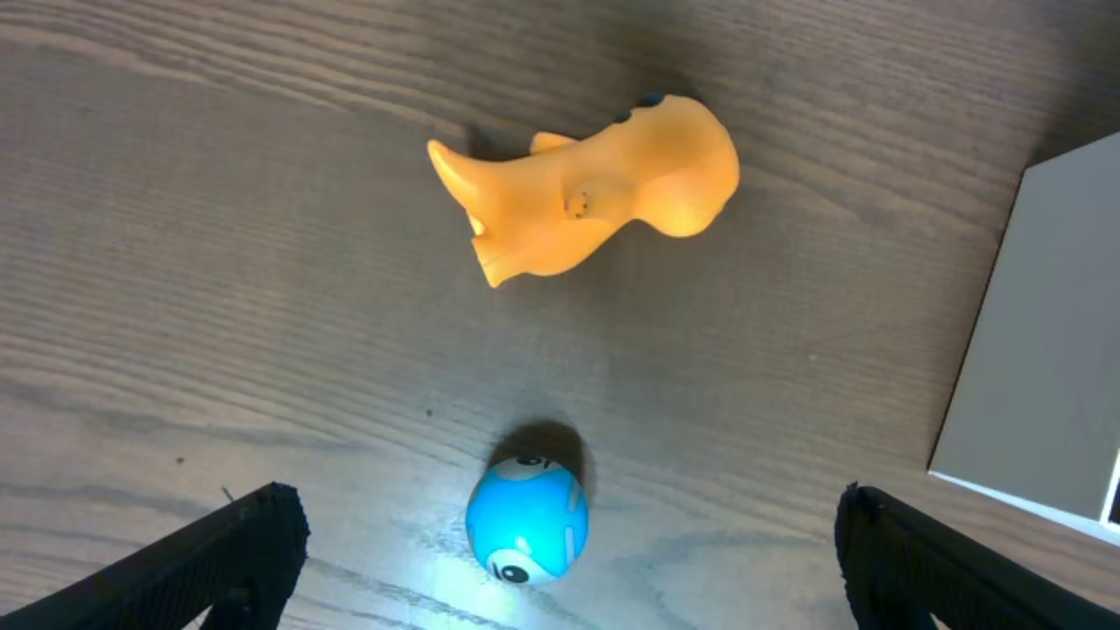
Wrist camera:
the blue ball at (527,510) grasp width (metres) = 0.056
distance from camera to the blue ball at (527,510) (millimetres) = 252
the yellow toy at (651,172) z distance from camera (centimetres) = 26.3
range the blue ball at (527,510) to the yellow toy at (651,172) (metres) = 0.163
